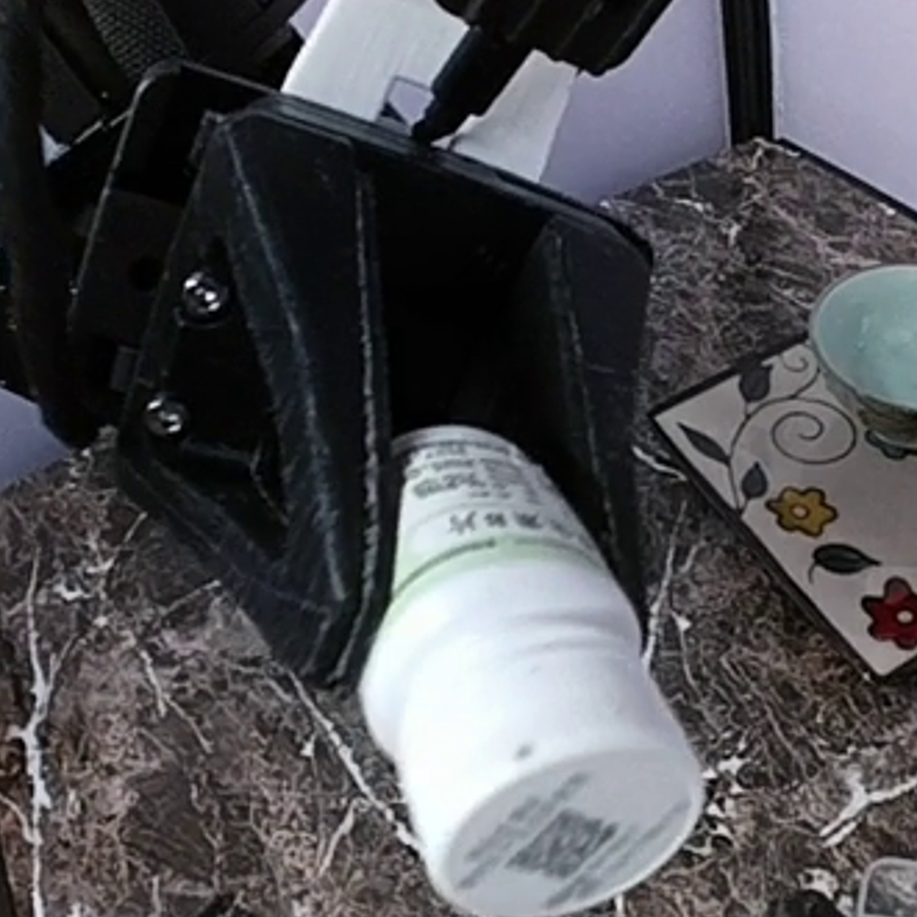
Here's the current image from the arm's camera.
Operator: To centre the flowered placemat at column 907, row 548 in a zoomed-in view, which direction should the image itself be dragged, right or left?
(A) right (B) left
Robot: (B) left
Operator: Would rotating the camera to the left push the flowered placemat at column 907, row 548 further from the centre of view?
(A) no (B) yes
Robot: (B) yes
